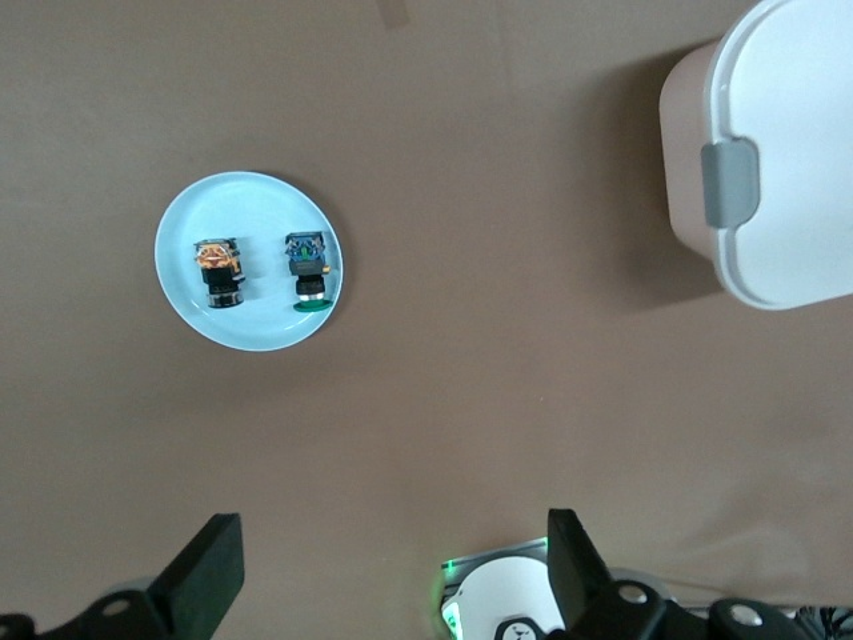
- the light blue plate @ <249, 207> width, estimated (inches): 7.3
